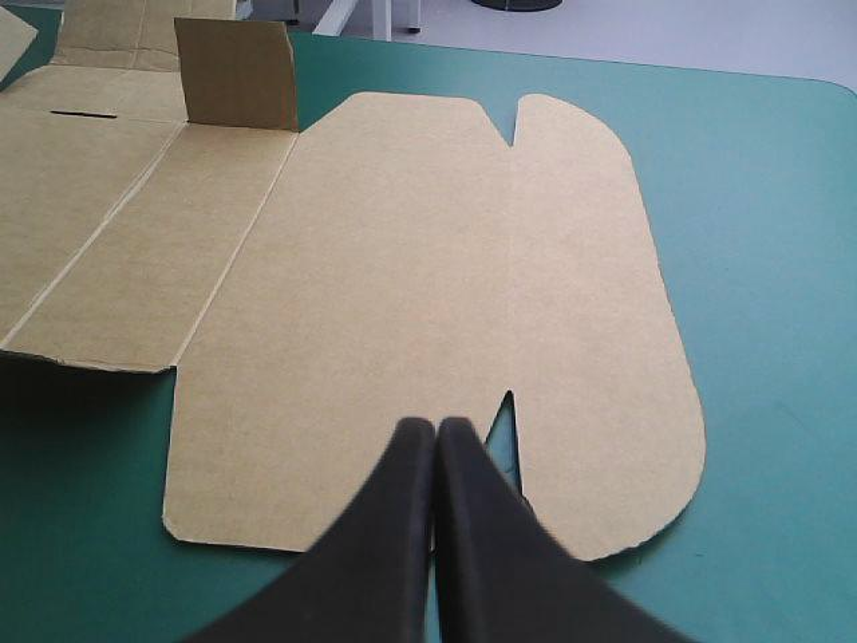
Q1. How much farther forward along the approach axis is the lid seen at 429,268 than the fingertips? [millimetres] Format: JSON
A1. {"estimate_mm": 299}

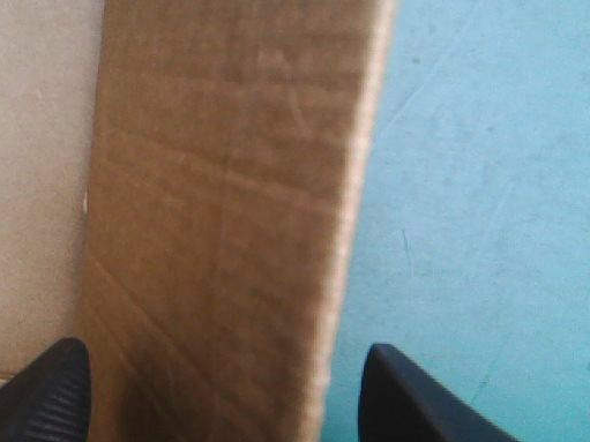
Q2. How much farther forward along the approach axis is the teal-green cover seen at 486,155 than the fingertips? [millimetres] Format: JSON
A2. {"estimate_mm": 65}

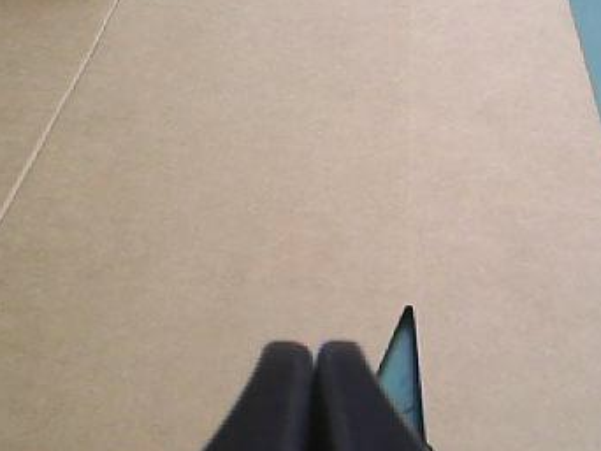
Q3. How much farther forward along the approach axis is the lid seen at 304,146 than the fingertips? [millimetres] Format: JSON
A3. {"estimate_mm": 299}

